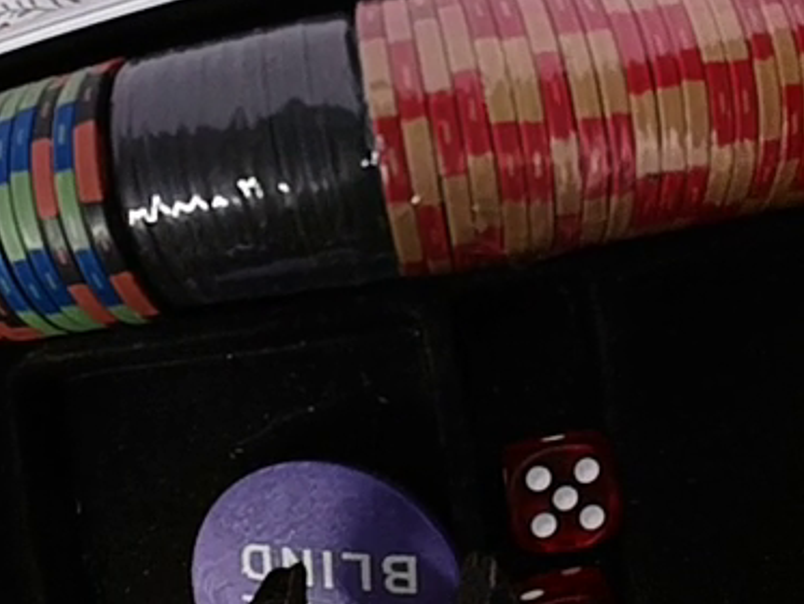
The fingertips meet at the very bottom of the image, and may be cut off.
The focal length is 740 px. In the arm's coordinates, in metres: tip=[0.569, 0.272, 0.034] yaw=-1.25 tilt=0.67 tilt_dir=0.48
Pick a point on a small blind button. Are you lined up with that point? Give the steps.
Small blind button: pixel (326, 540)
Spot straight below the gripper: (388, 583)
Gap right in the picture ≈ -0.009 m
Gap up in the picture ≈ 0.006 m
Picture right, in the arm's axes = (cos(yaw), sin(yaw)) = (cos(-1.25), sin(-1.25)) = (0.315, -0.949)
Picture up, in the arm's axes = (-sin(yaw), cos(yaw)) = (0.949, 0.315)
Move = gap right × picture right + gap up × picture up = -0.009 × (0.315, -0.949) + 0.006 × (0.949, 0.315) = (0.003, 0.010) m
Goal = tip + move = (0.569, 0.272) + (0.003, 0.010) = (0.572, 0.282) m
Length of the move = √(0.003² + 0.010²) = 0.010 m
Lined up (within 0.02 m)? 0.010 < 0.02, so yes
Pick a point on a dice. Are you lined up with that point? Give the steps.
Dice: pixel (563, 495)
Spot straight below the gripper: (388, 583)
Gap right in the picture ≈ 0.026 m
Gap up in the picture ≈ 0.014 m
Picture right, in the arm's axes = (cos(yaw), sin(yaw)) = (cos(-1.25), sin(-1.25)) = (0.315, -0.949)
Picture up, in the arm's axes = (-sin(yaw), cos(yaw)) = (0.949, 0.315)
Move = gap right × picture right + gap up × picture up = 0.026 × (0.315, -0.949) + 0.014 × (0.949, 0.315) = (0.021, -0.020) m
Goal = tip + move = (0.569, 0.272) + (0.021, -0.020) = (0.590, 0.252) m
Length of the move = √(0.021² + (-0.020)²) = 0.029 m
Lined up (within 0.02 m)? 0.029 ≥ 0.02, so no
